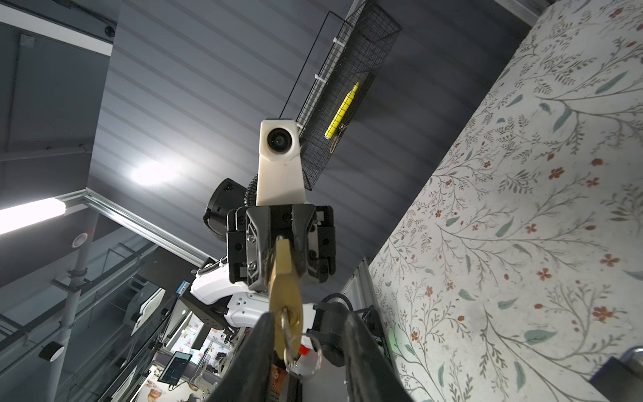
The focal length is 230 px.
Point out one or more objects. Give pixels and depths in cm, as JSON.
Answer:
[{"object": "small silver key", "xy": [289, 335], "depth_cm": 11.1}]

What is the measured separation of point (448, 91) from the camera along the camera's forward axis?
0.597 meters

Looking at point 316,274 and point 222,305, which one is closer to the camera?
point 316,274

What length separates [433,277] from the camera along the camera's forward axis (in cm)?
41.9

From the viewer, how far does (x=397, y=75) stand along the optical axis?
0.597 meters

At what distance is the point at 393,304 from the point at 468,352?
0.193 metres

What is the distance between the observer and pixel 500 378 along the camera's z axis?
0.255 meters

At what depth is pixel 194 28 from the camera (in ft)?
1.954

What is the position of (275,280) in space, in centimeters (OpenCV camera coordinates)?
(-1.7, 3.9, 11.1)

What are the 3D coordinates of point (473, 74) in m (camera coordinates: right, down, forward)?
(0.424, -0.295, 0.583)

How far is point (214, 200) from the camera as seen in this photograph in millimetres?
271

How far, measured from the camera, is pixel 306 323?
0.433 metres

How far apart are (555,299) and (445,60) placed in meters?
0.554

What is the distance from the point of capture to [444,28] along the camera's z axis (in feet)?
1.847

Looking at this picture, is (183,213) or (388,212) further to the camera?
(183,213)

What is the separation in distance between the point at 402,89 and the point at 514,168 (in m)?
0.336

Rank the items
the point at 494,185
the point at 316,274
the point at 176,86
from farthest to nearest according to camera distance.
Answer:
the point at 176,86, the point at 494,185, the point at 316,274

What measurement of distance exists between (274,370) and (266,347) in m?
0.904
